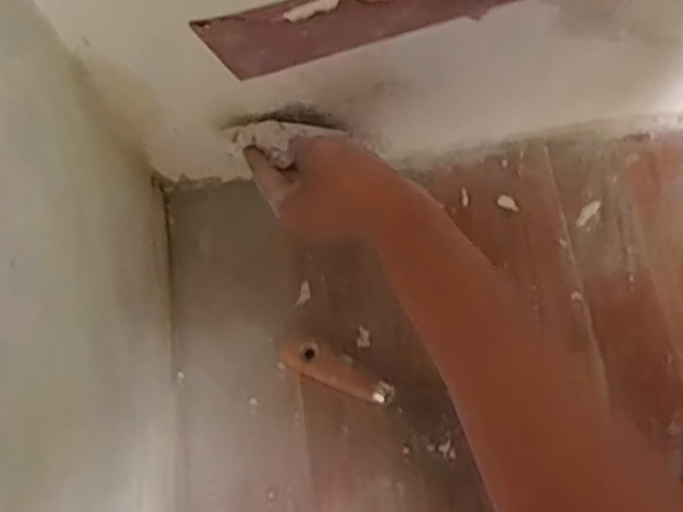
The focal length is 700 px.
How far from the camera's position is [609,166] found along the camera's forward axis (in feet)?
1.884

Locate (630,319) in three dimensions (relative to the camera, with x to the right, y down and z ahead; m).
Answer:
(0.228, 0.050, 0.532)

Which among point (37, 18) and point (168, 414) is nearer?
point (37, 18)

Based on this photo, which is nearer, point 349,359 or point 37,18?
point 37,18

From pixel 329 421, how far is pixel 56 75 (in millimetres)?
298

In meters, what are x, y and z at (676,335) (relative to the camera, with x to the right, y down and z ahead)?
(0.261, 0.062, 0.523)

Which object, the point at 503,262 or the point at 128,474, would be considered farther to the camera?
the point at 503,262

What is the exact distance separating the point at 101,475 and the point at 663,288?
41.9cm

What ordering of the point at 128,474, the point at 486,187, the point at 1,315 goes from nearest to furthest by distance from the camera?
the point at 1,315 < the point at 128,474 < the point at 486,187

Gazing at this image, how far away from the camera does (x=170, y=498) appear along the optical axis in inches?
20.42

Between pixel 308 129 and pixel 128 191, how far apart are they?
0.138 metres

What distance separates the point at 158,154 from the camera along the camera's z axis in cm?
55.9

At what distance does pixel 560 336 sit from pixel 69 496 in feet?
1.143

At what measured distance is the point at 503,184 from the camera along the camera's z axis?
579mm

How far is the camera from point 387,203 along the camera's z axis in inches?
16.53

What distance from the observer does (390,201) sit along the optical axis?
42.1 cm

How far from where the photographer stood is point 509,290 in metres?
0.379

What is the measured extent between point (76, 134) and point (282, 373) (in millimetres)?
228

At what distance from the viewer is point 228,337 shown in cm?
56.2

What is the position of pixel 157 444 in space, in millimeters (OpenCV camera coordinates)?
(-126, 131, 513)

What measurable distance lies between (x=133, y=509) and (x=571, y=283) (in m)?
0.351

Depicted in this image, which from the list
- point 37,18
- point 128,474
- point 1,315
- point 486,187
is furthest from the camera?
point 486,187

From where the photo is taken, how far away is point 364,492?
520 millimetres
